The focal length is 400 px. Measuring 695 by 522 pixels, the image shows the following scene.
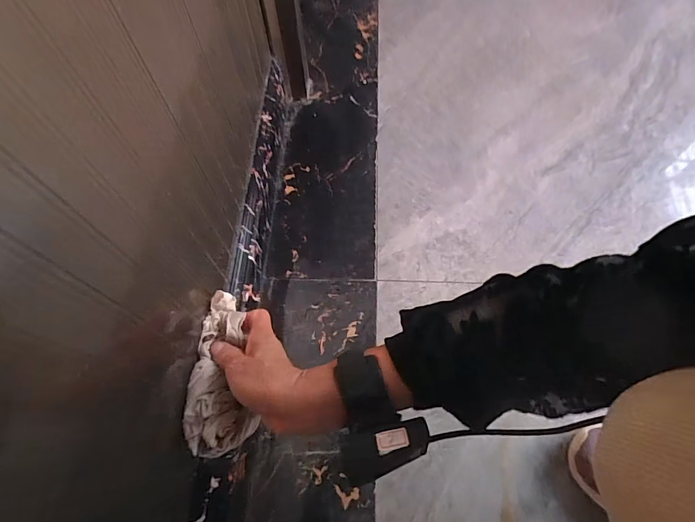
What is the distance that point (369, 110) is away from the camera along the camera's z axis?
0.710 m

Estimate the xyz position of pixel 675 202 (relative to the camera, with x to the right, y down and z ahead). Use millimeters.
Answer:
(501, -90, 613)

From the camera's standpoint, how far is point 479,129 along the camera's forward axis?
26.74 inches

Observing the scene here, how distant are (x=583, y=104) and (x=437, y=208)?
347mm

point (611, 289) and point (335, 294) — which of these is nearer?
point (611, 289)

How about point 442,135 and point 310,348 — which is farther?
point 442,135

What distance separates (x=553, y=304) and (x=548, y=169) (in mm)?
436

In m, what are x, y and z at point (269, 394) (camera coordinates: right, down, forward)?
(-0.063, 0.107, 0.322)

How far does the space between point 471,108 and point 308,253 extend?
1.291ft

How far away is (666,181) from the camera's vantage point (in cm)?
63.0

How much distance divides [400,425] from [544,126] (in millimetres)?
587

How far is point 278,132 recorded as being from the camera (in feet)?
2.120

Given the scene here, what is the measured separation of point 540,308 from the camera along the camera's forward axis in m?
0.292

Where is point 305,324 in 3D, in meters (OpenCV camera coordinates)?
(-0.057, 0.085, 0.538)

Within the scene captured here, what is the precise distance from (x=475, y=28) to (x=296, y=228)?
57.9 centimetres

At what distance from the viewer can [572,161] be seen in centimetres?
65.0

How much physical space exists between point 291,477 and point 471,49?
0.795 meters

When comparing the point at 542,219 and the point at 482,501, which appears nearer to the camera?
the point at 482,501

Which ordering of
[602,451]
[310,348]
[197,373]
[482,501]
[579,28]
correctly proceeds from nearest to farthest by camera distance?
[602,451] < [197,373] < [482,501] < [310,348] < [579,28]

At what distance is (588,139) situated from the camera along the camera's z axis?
66.6 cm

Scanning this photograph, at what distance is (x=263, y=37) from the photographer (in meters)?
0.595

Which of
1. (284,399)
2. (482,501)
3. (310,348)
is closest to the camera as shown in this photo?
(284,399)

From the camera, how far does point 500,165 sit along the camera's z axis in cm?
64.3
